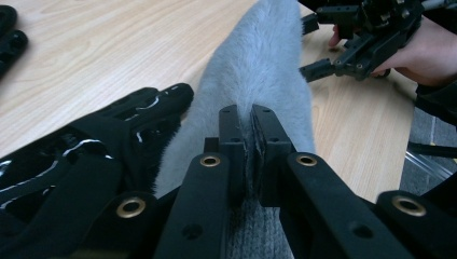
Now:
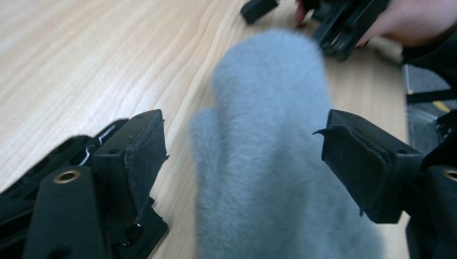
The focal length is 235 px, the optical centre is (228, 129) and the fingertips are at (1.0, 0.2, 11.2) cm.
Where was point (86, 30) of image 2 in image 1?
[166, 17]
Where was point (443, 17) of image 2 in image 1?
[451, 63]
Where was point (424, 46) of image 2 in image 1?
[433, 86]
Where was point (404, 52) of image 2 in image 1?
[418, 90]
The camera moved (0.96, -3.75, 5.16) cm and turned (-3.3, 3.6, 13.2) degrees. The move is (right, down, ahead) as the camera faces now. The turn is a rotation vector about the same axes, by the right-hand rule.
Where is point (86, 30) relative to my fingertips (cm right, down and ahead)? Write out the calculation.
Match in image 1: (166, 17)
Lens distortion: small
Corrected for the turn = (166, 17) rotated by (3.3, -3.6, -13.2) degrees = (121, 17)
Disparity in x = 121 - 86 = 35 px
Pixels from centre = 121 - 228 = -107 px
Depth = (focal length * move right - pixels from centre * move ahead) / disparity = (235 * 0.96 - (-107) * 5.16) / 35 = (225.6 - (-552.12)) / 35 = 777.72 / 35 = 22.2 cm
Right of the camera ~ -13.6 cm
Down from the camera ~ -9.5 cm
From the fingertips = (right, down, depth) - fingertips = (-13.6, -9.5, 22.2) - (1.0, 0.2, 11.2) = (-14.6, -9.7, 11.0) cm
Between the fingers? no
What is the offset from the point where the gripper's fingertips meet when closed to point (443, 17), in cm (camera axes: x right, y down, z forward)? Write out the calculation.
Match in image 1: (451, 63)
Lens distortion: small
Corrected for the turn = (451, 63) rotated by (3.3, -3.6, -13.2) degrees = (408, 6)
Disparity in x = 408 - 443 = -35 px
Pixels from centre = 408 - 228 = 180 px
Depth = (focal length * move right - pixels from centre * move ahead) / disparity = (235 * 0.96 - 180 * 5.16) / (-35) = (225.6 - 928.8) / (-35) = -703.2 / (-35) = 20.1 cm
Right of the camera = (x - centre x) * depth / focal length = (443 - 228) * 20.1 / 235 = 18.4 cm
Down from the camera = (y - centre y) * depth / focal length = (17 - 129) * 20.1 / 235 = -9.6 cm
From the fingertips = (right, down, depth) - fingertips = (18.4, -9.6, 20.1) - (1.0, 0.2, 11.2) = (17.4, -9.8, 8.9) cm
Between the fingers? no
